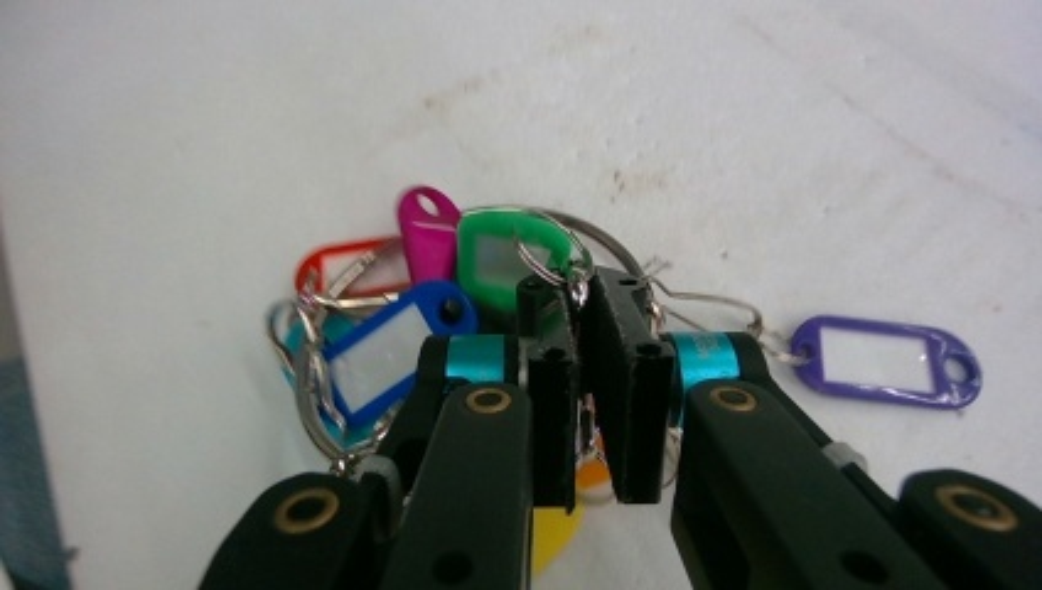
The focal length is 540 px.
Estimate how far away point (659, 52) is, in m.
0.20
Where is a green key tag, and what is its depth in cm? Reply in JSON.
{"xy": [482, 227], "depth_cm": 12.2}
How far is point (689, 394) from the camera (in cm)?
7.2
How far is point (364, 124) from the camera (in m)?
0.19
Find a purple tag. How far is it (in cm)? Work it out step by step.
Position in the image: (883, 362)
Opposite edges: (793, 349), (978, 373)
Apparent size = sqrt((978 - 793)**2 + (373 - 349)**2) = 187 px
Actual size ~ 4.7 cm
Distance = focal length * actual size / apparent size = 540 * 4.7 / 187 = 13.6 cm
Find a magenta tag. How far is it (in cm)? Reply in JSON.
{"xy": [428, 239], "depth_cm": 13.8}
